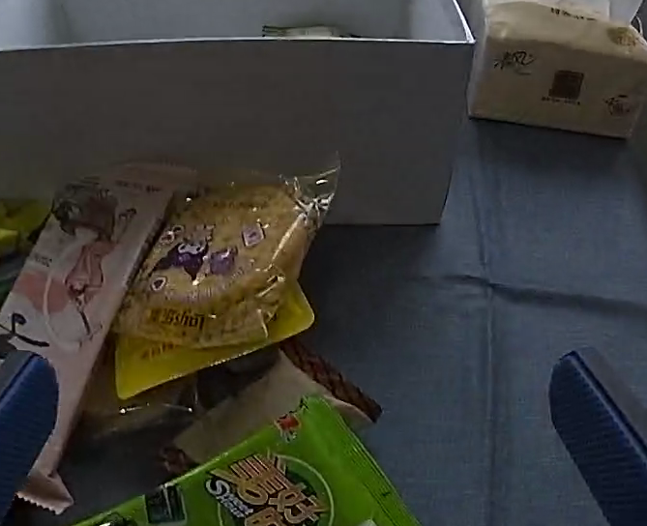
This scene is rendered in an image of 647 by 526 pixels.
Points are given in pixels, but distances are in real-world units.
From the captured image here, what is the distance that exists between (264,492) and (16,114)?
226 mm

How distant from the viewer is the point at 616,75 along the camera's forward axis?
377 mm

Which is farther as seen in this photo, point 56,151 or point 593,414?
point 56,151

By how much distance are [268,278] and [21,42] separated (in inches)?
11.18

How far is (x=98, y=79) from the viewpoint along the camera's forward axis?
267mm

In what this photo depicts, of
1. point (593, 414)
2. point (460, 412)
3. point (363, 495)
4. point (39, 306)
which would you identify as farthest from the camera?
point (460, 412)

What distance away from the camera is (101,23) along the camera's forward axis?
1.452 ft

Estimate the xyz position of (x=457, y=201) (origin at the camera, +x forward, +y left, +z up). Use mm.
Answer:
(366, -84, 37)

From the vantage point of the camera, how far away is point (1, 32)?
1.085 ft

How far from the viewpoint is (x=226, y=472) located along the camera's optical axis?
0.698 ft

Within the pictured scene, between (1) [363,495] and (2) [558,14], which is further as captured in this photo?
(2) [558,14]

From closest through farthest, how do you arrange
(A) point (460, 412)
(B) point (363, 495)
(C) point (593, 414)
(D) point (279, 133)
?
(C) point (593, 414)
(B) point (363, 495)
(A) point (460, 412)
(D) point (279, 133)

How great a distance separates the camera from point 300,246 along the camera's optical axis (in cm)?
23.9

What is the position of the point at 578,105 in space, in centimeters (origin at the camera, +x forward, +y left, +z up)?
(40.1, -19.1, 11.1)

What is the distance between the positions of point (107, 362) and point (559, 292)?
0.239 metres

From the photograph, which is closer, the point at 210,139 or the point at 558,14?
the point at 210,139

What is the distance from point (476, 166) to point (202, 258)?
219mm

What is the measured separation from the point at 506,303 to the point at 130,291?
19.3 cm

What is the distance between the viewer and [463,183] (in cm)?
37.9

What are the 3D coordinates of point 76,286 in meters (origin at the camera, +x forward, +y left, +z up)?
(0.256, 0.112, -0.013)

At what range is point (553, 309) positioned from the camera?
12.19 inches

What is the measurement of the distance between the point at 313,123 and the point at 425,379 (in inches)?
5.45

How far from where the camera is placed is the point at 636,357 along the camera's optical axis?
0.946 feet
